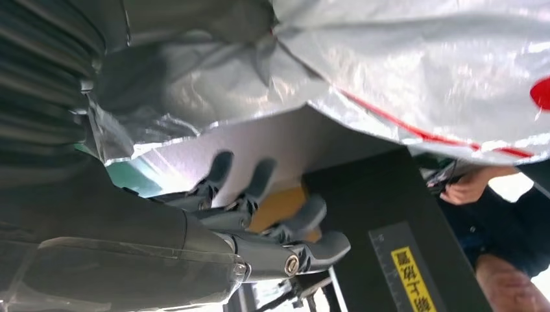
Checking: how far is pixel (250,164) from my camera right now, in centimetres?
~29.1 cm
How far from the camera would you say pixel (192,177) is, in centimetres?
~28.1 cm
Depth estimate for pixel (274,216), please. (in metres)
~0.484 m
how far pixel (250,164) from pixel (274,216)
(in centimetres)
~21.6 cm
